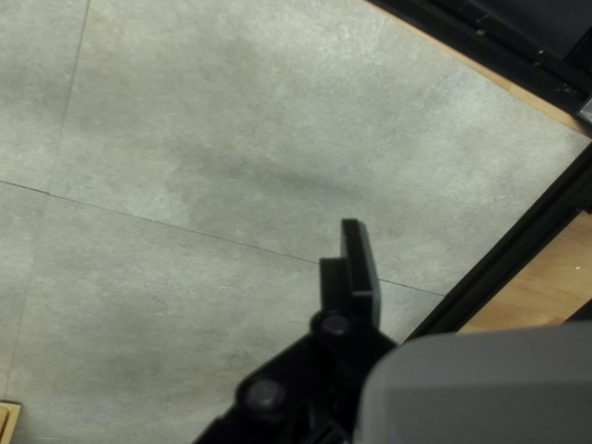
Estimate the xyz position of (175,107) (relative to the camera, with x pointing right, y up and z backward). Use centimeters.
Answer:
(-6.3, 6.0, -25.0)

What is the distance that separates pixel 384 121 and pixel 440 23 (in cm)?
5.9

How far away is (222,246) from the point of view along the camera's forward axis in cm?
31.6

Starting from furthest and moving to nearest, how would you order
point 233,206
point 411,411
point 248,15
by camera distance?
point 233,206 > point 248,15 > point 411,411

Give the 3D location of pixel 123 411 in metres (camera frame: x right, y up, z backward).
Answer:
(-0.155, -0.171, -0.427)

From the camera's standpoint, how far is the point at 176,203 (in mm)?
289

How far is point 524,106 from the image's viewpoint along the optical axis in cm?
27.6

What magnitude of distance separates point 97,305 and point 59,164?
0.116m

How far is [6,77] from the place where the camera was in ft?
0.755

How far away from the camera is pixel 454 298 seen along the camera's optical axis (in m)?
0.378

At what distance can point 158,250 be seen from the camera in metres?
0.311

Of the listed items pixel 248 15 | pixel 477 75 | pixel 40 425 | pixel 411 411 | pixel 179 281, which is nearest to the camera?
pixel 411 411

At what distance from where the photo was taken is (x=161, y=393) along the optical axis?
1.371 ft

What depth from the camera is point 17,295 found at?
0.321 m

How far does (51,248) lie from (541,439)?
30.0 cm

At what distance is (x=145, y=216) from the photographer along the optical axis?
0.957 feet

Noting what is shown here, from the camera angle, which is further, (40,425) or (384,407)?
(40,425)

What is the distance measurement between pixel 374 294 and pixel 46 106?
0.206 metres

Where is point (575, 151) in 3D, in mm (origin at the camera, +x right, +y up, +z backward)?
(188, 47, -303)

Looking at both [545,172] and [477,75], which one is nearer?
[477,75]

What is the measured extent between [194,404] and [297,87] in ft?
1.046

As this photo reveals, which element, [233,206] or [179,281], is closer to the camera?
[233,206]

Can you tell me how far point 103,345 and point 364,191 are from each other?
0.232 metres
